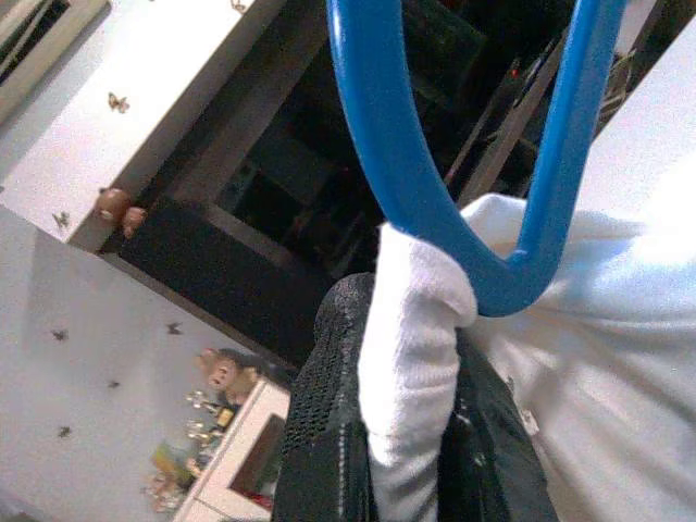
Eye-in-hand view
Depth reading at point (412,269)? 0.059 meters.
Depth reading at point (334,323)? 0.076 meters.
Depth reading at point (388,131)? 0.062 meters.
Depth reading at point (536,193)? 0.092 meters.
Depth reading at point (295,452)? 0.064 meters.
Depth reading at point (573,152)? 0.096 meters.
